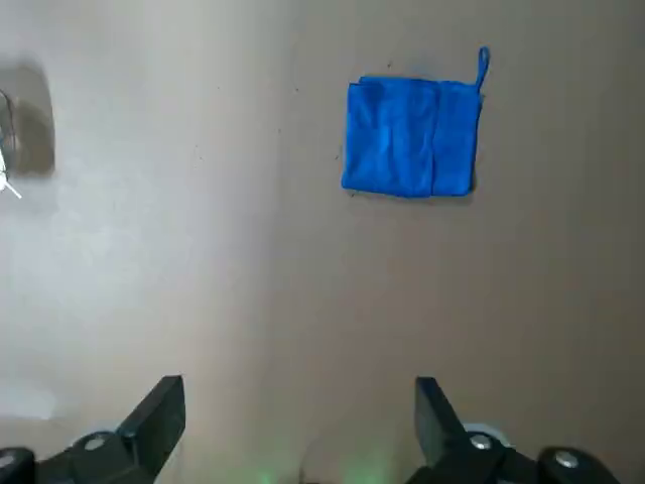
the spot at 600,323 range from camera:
57.0 cm.
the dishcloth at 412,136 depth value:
50.5 cm.
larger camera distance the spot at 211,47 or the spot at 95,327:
The spot at 95,327.
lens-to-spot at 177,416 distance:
13.3 cm.
